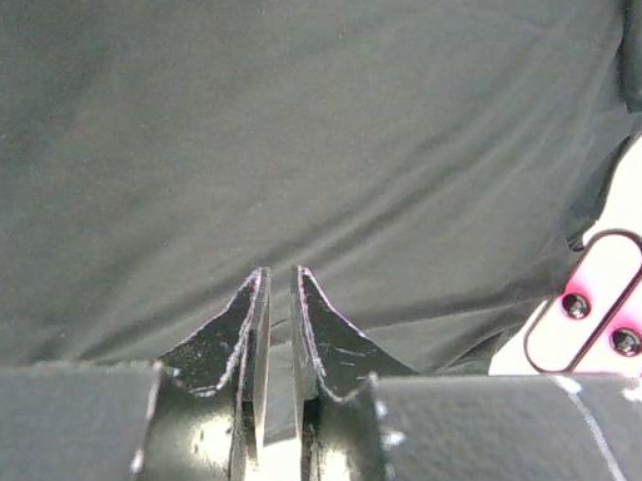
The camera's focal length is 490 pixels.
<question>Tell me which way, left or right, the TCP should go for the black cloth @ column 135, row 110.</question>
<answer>Left</answer>
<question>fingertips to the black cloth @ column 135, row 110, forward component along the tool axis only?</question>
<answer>9.2 cm</answer>
